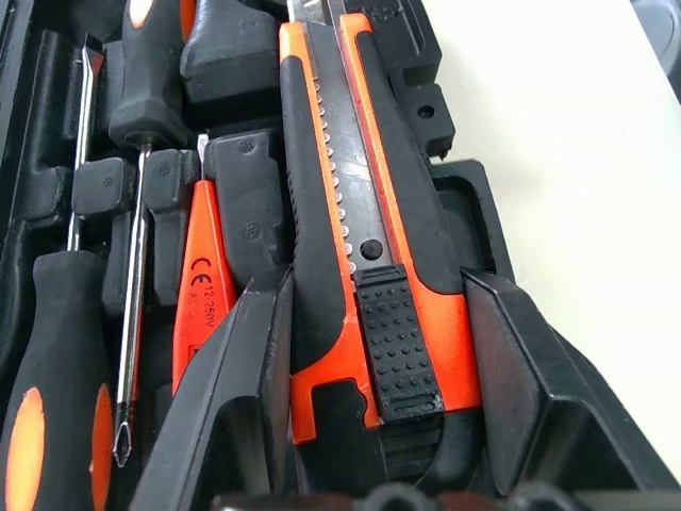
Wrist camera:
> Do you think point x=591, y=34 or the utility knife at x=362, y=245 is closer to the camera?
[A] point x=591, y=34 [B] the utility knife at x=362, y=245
[B]
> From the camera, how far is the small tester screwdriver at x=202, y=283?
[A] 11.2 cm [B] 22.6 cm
[A]
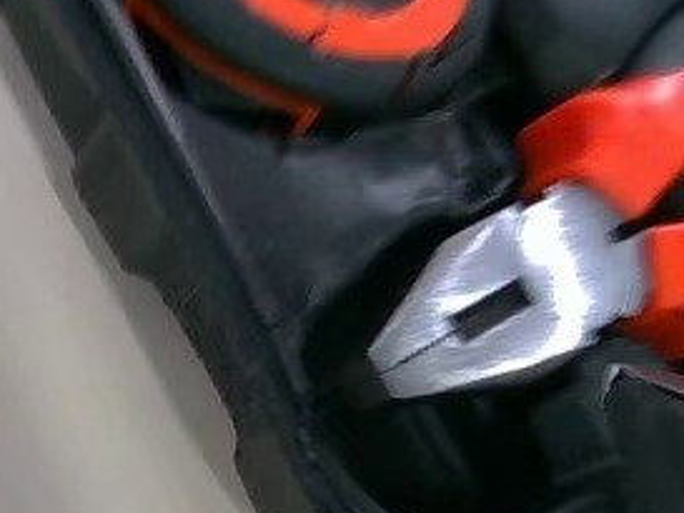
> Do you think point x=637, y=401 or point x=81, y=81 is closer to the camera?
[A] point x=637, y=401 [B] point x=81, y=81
[A]
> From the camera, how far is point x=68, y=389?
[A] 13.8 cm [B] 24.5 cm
[A]
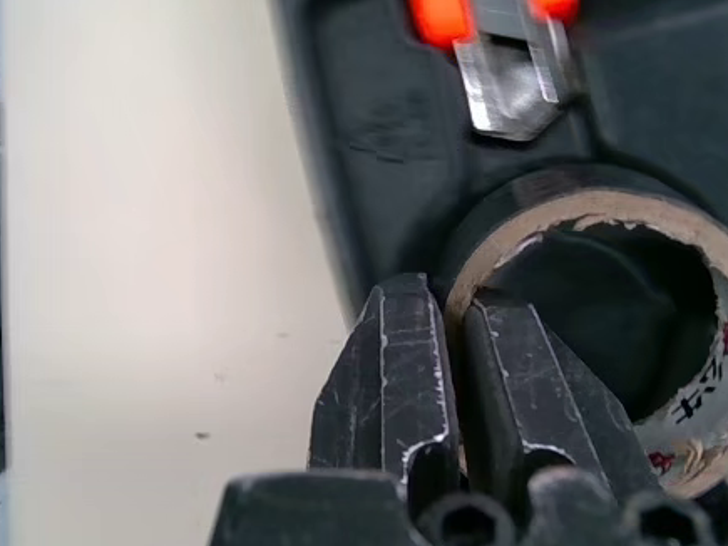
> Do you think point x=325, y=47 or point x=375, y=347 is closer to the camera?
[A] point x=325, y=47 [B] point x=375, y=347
[B]
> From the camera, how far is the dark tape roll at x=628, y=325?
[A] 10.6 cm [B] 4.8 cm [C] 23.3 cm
[A]
